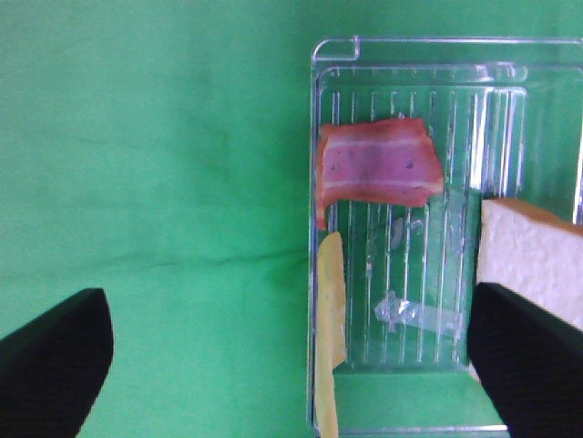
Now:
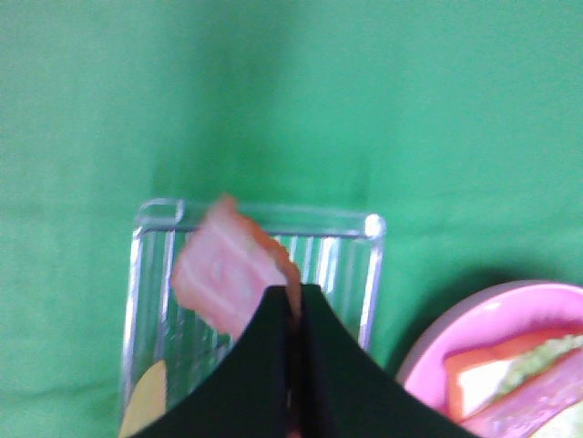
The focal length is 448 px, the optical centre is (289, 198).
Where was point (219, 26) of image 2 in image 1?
out of view
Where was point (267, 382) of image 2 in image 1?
on the gripper
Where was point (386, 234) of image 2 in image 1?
out of view
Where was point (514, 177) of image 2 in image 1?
out of view
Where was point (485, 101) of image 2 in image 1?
out of view
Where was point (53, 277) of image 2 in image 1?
[228, 143]
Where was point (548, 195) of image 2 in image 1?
out of view
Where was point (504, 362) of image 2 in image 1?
out of view
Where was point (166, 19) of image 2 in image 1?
out of view
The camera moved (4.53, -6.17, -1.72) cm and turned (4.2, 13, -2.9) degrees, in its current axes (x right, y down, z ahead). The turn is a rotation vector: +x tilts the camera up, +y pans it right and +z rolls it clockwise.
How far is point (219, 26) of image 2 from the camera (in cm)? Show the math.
Match in image 1: out of view, so can't triangulate
Depth ≈ 26.5 cm
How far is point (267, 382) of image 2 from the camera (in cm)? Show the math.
Match in image 1: it moves with the camera, so can't triangulate
Depth ≈ 7.4 cm
